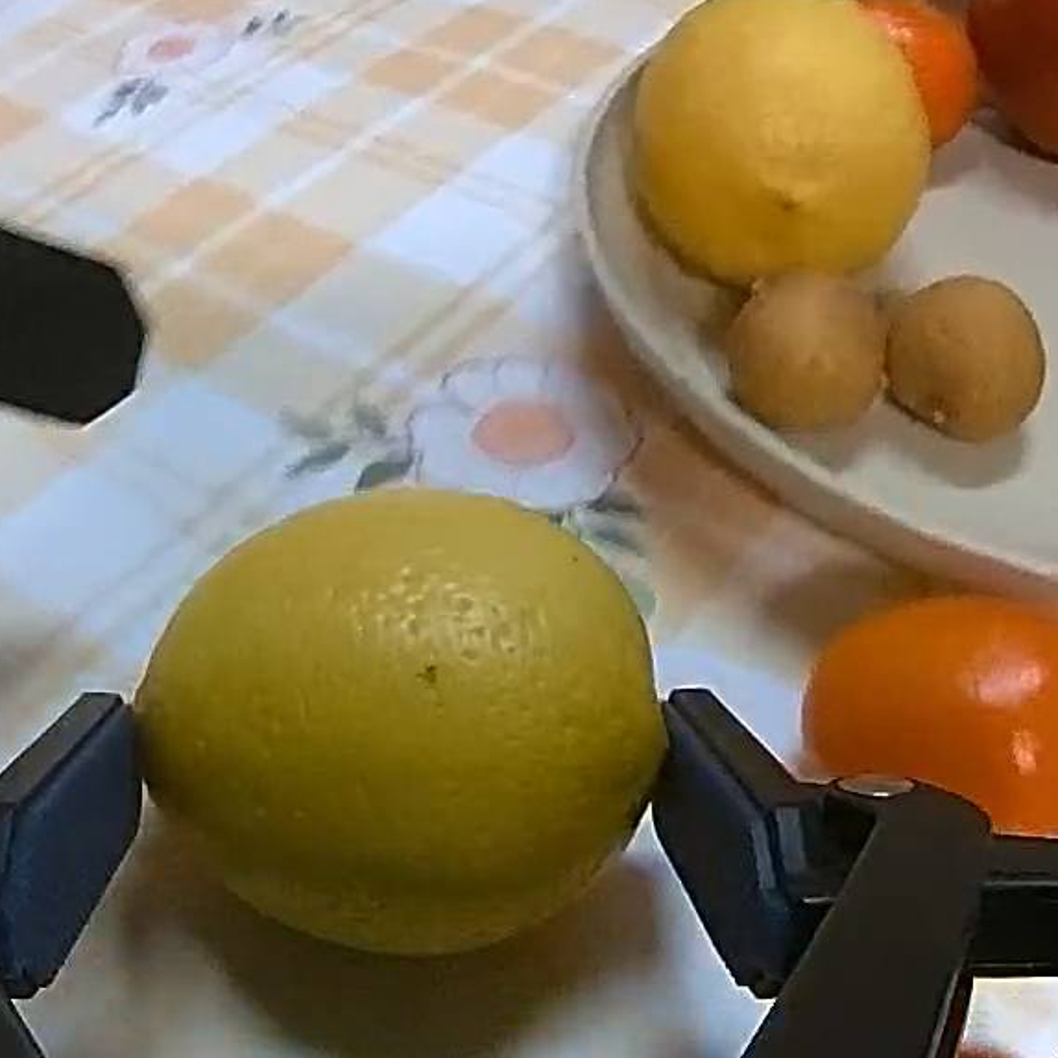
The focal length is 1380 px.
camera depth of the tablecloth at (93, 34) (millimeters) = 373
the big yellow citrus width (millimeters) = 51
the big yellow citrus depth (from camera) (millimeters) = 120
